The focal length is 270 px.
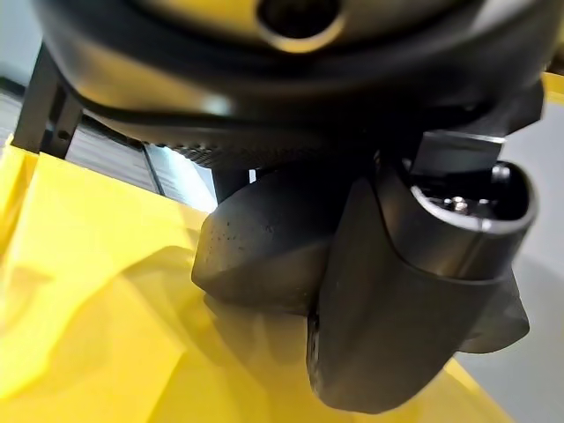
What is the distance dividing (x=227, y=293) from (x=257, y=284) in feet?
0.061

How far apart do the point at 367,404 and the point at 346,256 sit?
48 millimetres

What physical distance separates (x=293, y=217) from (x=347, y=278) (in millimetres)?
26

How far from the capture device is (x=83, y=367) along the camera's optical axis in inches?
3.51

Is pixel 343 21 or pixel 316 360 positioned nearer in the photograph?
pixel 343 21

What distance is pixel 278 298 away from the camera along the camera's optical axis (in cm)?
9.4

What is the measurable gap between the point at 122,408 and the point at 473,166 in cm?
12.1

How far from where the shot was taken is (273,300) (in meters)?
0.096

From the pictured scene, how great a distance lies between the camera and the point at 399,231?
0.176 ft

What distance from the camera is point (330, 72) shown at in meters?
0.046

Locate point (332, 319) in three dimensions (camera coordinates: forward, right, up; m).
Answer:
(0.074, 0.011, -0.027)

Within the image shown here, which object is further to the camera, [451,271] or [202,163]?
[202,163]

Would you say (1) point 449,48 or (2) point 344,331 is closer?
(1) point 449,48

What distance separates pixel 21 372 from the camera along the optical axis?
0.079 metres

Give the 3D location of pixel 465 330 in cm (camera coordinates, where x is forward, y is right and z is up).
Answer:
(6.0, 3.9, -2.4)

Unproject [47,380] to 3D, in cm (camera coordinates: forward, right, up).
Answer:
(8.1, -7.5, -4.8)

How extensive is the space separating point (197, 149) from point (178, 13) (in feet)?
0.096

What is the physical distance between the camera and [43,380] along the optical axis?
0.080 meters

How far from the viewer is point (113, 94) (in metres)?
0.051

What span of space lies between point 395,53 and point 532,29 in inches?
0.87

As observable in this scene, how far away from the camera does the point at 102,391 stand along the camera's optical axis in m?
0.087
